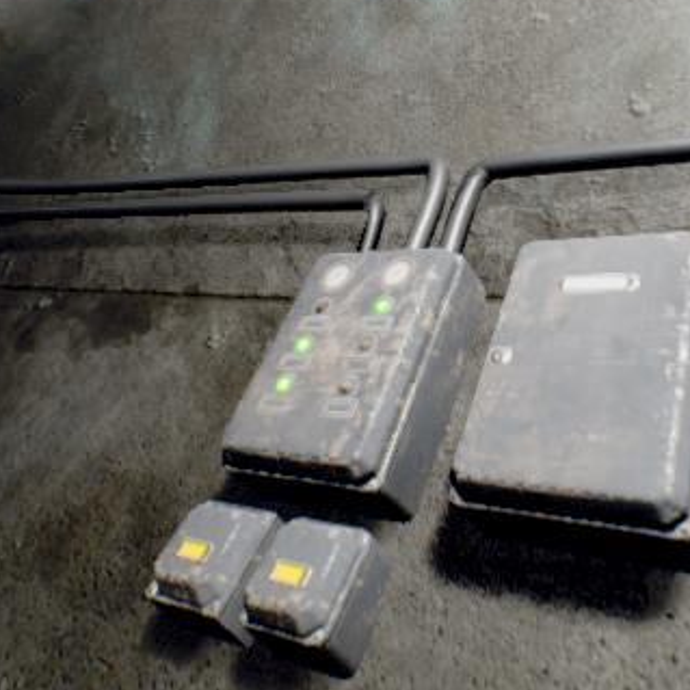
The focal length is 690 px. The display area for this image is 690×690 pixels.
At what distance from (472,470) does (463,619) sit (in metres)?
0.19

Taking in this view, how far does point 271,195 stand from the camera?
4.93 feet

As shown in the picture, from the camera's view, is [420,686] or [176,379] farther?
[176,379]

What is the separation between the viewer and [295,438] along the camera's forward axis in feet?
3.40

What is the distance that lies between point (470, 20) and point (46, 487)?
127 cm

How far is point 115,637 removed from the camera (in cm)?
119

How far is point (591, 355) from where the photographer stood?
83cm

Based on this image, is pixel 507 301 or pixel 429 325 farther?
pixel 429 325

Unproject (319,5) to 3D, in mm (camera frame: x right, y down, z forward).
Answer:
(-73, -895, 1732)

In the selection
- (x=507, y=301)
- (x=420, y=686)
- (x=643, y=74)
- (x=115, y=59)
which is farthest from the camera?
(x=115, y=59)

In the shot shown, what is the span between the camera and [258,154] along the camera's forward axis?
5.66 ft

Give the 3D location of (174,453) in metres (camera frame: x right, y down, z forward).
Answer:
(-0.29, 0.18, 1.38)

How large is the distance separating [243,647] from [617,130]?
0.99 meters

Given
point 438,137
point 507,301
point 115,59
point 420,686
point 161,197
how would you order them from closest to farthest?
point 420,686
point 507,301
point 438,137
point 161,197
point 115,59

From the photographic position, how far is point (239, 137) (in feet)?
5.88

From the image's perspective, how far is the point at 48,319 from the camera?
6.13ft

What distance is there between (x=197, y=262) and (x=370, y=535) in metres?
0.92

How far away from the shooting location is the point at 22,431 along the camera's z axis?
1.64 metres

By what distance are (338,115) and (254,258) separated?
392 millimetres

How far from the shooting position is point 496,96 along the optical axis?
1.34m

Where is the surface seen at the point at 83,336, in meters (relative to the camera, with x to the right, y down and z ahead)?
(-0.59, -0.04, 1.75)

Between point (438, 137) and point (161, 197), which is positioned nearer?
point (438, 137)

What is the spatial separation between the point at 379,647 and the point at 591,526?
0.33 m
